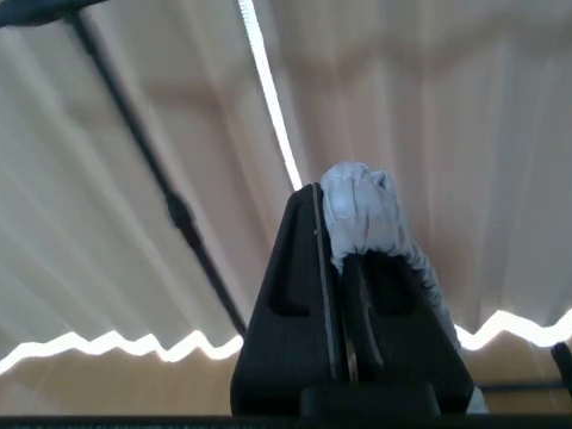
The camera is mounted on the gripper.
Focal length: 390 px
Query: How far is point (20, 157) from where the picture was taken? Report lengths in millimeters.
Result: Its depth is about 909 mm.
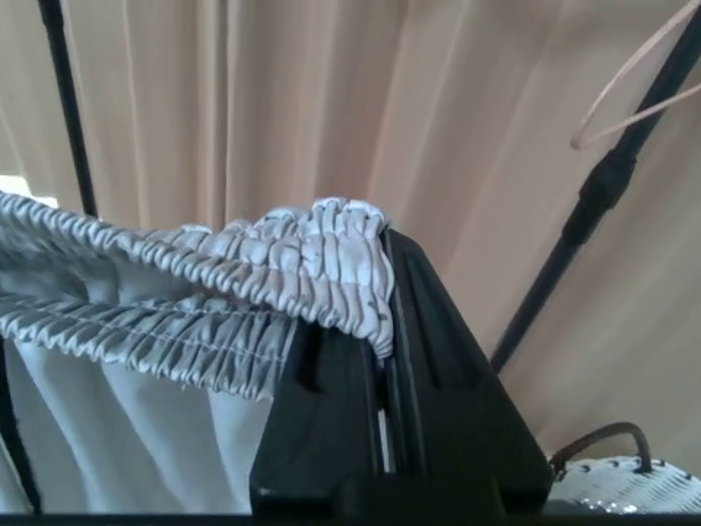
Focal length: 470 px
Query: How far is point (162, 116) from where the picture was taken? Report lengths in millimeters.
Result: Its depth is about 985 mm.
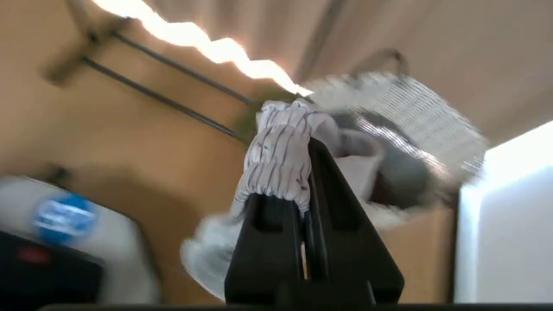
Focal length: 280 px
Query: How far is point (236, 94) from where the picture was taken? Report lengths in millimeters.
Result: Its depth is about 1090 mm.
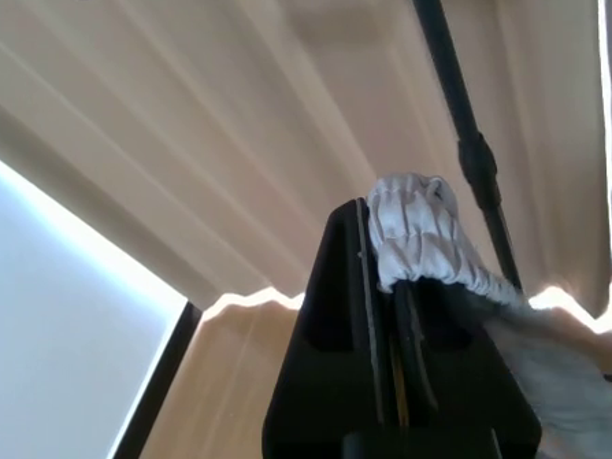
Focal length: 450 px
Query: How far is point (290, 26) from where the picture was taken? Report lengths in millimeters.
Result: Its depth is about 687 mm.
